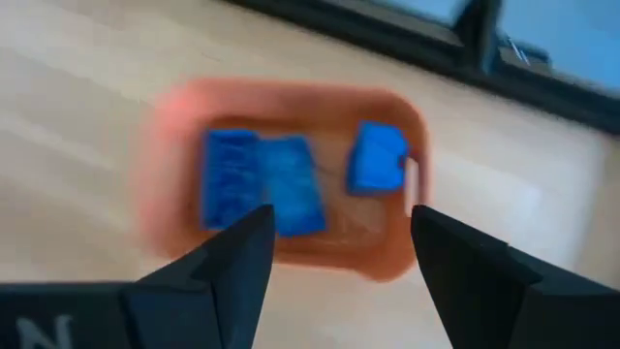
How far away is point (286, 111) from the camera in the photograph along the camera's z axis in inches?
8.71

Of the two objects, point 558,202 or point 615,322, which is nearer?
point 615,322

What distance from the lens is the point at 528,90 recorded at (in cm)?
22.5

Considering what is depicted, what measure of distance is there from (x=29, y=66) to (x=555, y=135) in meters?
0.425

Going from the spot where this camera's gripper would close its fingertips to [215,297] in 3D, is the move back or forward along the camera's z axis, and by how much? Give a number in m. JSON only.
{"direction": "back", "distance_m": 0.043}

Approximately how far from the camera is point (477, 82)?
22.8 cm

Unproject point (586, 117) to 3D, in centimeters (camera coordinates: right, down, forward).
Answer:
(20.4, -4.0, 22.7)

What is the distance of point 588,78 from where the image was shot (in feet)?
0.734

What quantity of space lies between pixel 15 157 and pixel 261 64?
0.684 feet

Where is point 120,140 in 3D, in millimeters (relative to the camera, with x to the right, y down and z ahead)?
(-148, -26, 246)

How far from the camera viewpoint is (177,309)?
53 mm

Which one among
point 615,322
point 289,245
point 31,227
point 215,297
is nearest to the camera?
point 615,322

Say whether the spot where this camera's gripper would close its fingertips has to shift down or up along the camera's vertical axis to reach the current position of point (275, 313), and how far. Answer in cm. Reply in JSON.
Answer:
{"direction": "down", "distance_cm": 7.9}

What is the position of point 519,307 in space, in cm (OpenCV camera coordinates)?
(4.1, 2.6, 6.1)

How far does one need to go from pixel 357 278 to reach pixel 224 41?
0.706 feet

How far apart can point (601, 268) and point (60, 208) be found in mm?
393

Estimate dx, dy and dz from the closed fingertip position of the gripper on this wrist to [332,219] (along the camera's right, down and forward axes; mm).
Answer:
(6, 14, 108)

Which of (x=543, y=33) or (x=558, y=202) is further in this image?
(x=543, y=33)

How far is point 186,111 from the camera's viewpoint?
24.8 cm

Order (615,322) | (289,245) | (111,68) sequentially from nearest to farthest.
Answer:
(615,322) → (289,245) → (111,68)

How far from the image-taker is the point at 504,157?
0.231 meters

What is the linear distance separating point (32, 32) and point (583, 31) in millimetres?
464

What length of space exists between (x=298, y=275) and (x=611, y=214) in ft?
0.740

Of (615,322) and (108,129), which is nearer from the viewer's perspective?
(615,322)

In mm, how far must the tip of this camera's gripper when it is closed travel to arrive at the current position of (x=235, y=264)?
45

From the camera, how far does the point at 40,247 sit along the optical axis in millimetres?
231

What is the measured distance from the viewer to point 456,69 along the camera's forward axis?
0.226 meters
